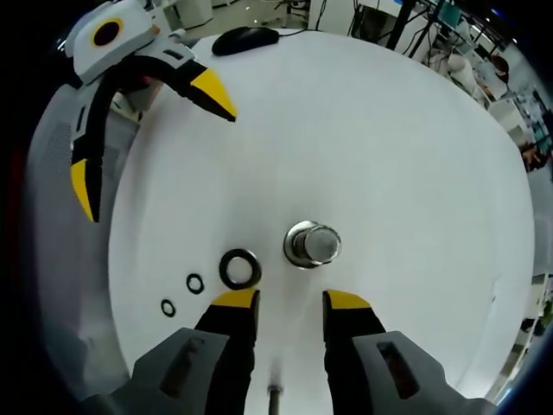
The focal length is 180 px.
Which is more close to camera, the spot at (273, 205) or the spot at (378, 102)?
The spot at (273, 205).

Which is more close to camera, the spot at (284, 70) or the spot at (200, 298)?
The spot at (200, 298).

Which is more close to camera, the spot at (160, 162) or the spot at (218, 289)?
The spot at (218, 289).

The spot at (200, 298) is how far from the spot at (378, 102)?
0.297 m.

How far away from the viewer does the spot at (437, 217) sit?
0.151 m.

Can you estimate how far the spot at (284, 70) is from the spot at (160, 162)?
0.194 m.

